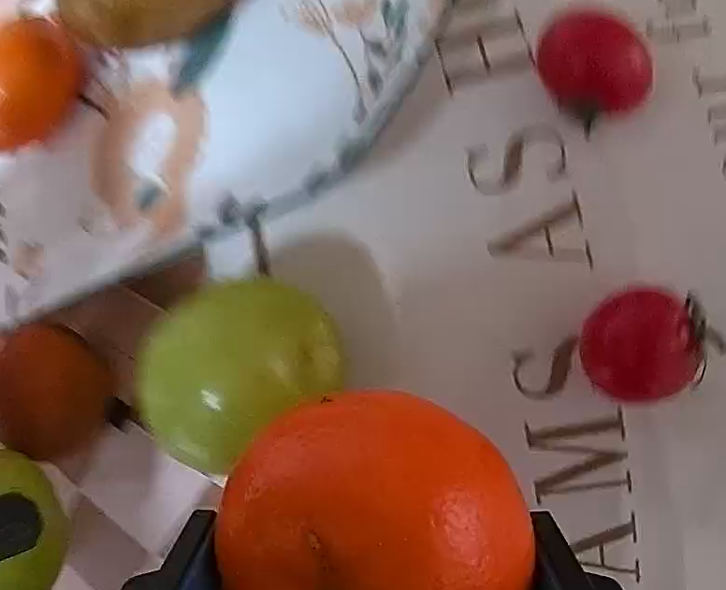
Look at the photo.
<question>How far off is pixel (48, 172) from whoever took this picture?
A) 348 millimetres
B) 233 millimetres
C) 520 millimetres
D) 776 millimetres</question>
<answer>B</answer>
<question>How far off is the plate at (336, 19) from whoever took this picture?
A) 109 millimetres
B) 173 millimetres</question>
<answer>B</answer>
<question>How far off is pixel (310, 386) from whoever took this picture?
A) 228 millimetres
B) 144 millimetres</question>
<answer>B</answer>
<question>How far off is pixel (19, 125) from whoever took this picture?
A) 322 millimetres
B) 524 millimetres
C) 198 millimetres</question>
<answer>C</answer>
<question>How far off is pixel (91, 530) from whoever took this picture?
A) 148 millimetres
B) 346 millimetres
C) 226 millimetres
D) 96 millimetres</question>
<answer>C</answer>
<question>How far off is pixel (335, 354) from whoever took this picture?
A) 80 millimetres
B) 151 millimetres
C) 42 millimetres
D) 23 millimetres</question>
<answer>B</answer>
